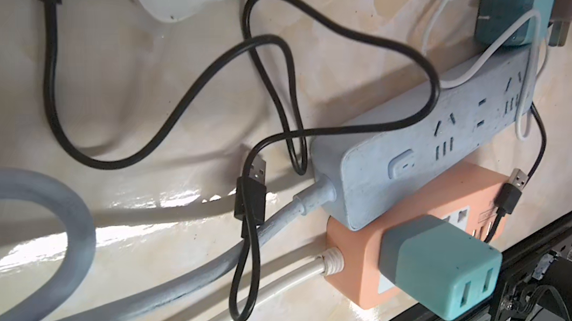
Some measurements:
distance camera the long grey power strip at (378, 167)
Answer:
6.8 in
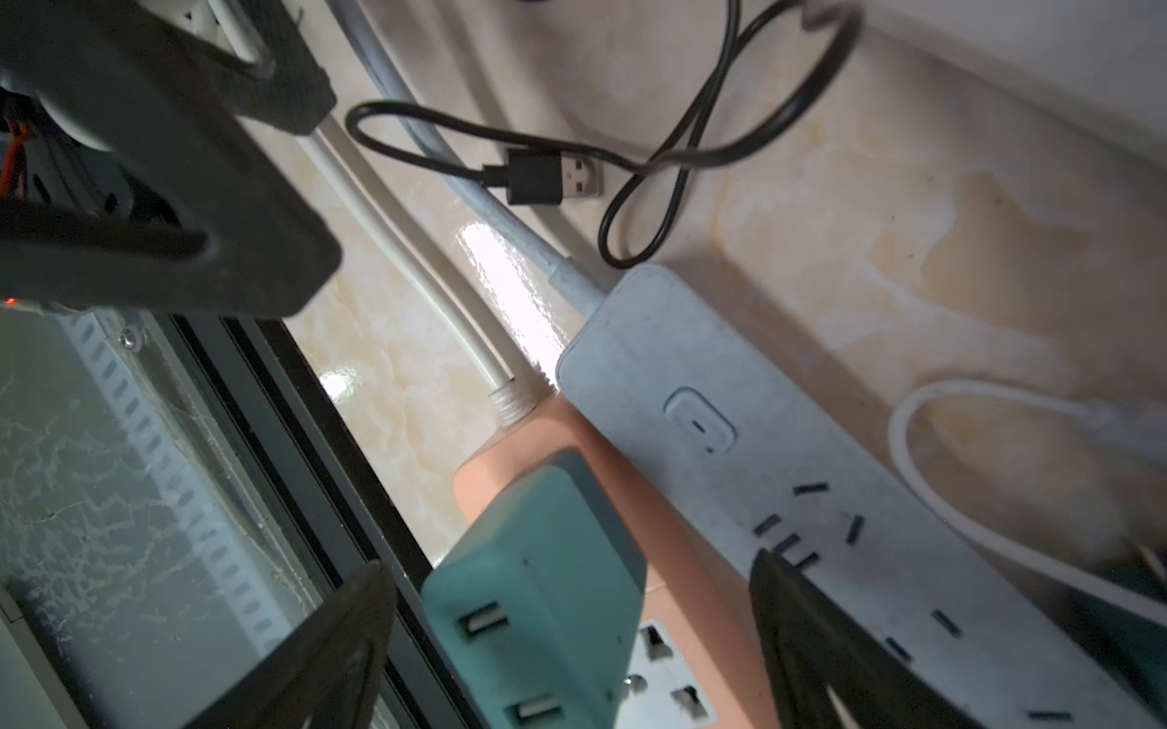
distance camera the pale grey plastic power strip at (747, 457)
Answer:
4.2 in
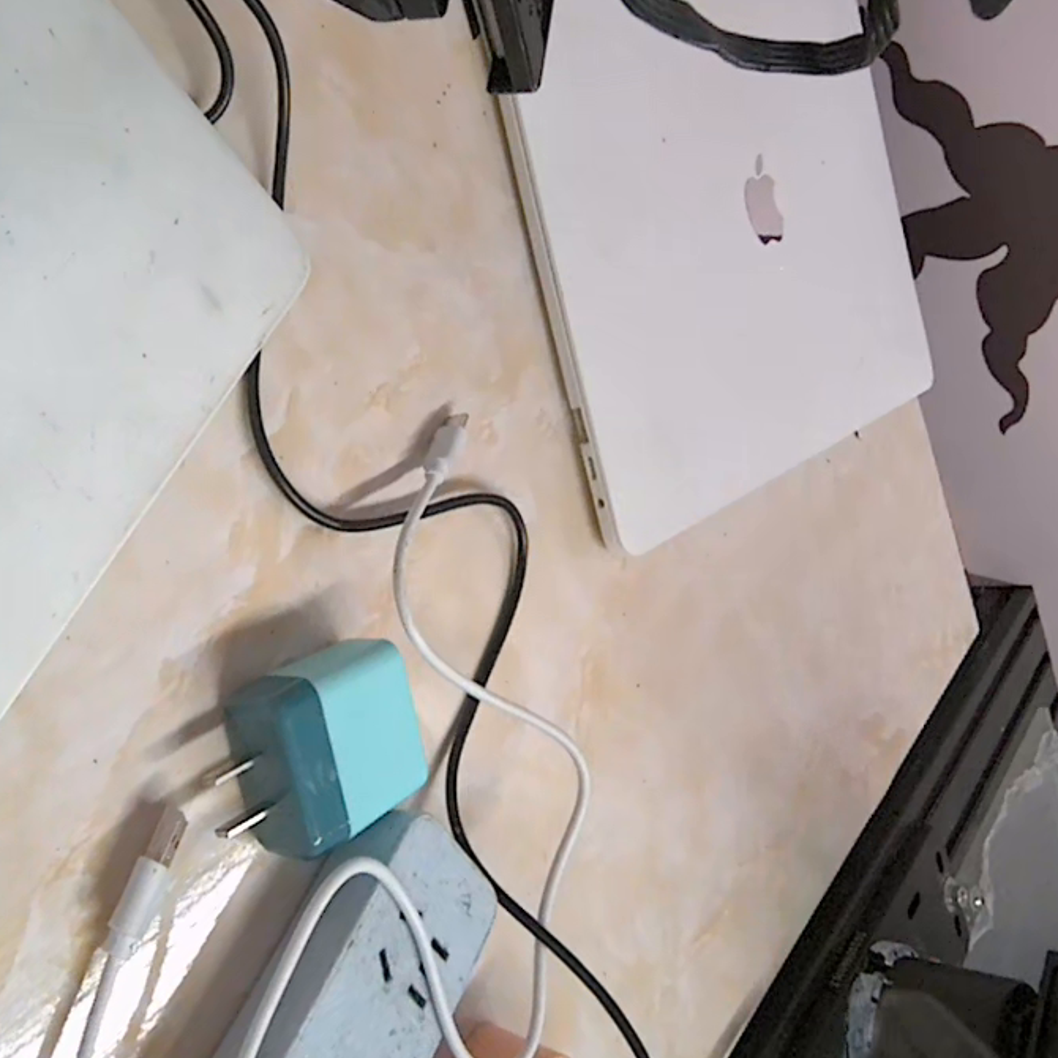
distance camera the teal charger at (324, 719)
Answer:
10.6 in
